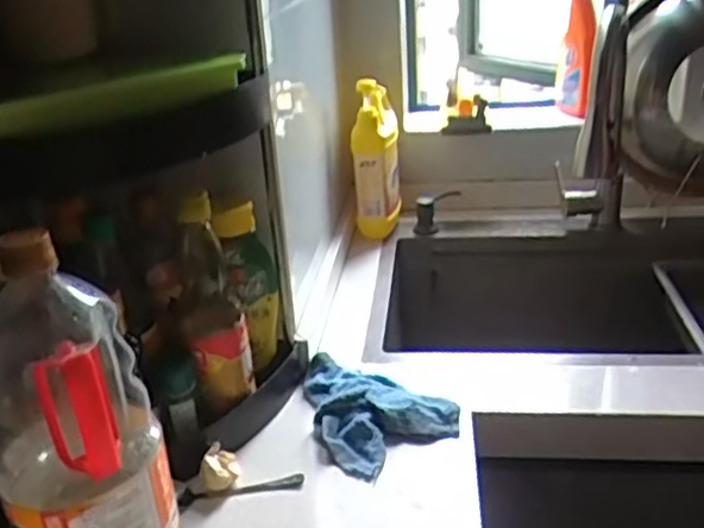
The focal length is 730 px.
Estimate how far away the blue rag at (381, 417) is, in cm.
76.6
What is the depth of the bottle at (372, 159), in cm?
115.1
